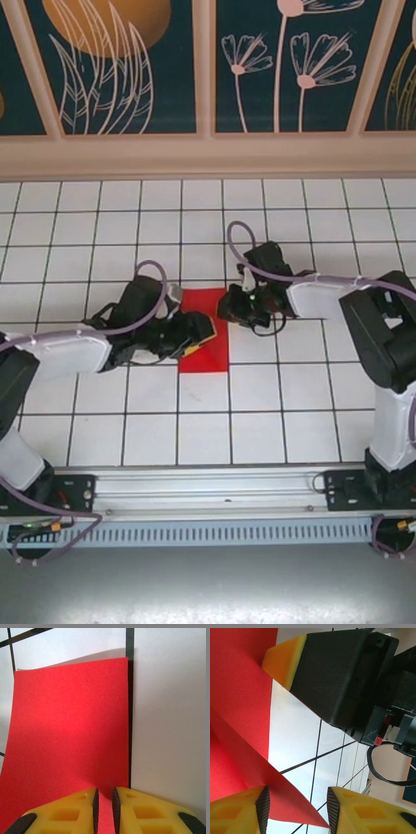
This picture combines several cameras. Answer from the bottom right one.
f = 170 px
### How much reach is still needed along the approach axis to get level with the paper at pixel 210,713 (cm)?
3.6 cm in the pointing direction.

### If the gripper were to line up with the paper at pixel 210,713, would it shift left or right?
It's left for the paper at pixel 210,713.

